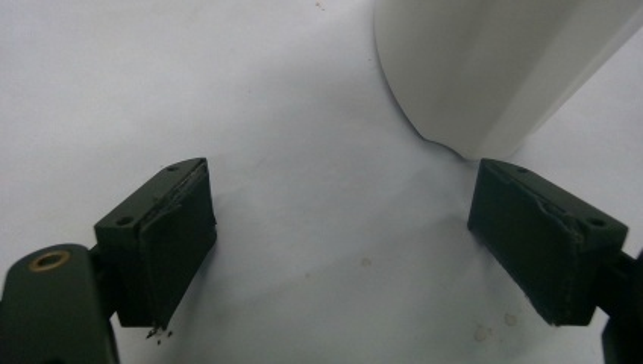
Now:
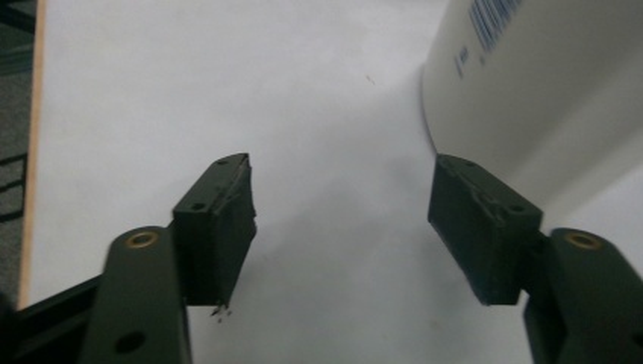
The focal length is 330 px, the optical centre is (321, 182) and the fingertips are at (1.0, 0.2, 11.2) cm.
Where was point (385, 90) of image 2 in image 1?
[337, 16]
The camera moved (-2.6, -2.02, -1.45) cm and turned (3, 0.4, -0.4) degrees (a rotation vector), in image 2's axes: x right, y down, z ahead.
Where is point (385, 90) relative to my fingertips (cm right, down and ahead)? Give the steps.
In image 1: (337, 16)
Lens distortion: small
With the camera's turn undone = (337, 16) rotated by (-3, -0.4, 0.4) degrees = (335, 37)
Parallax in y = 37 - 90 = -53 px
Pixels from centre = 37 - 182 = -145 px
Depth = (focal length * move down - pixels from centre * move ahead) / parallax = (330 * (-2.02) - (-145) * (-1.45)) / (-53) = (-666.6 - 210.25) / (-53) = -876.85 / (-53) = 16.5 cm
Right of the camera = (x - centre x) * depth / focal length = (385 - 321) * 16.5 / 330 = 3.2 cm
Down from the camera = (y - centre y) * depth / focal length = (90 - 182) * 16.5 / 330 = -4.6 cm
Offset = (right, down, depth) - fingertips = (3.2, -4.6, 16.5) - (1.0, 0.2, 11.2) = (2.2, -4.8, 5.3) cm
Would the fingertips close on that exact spot? no
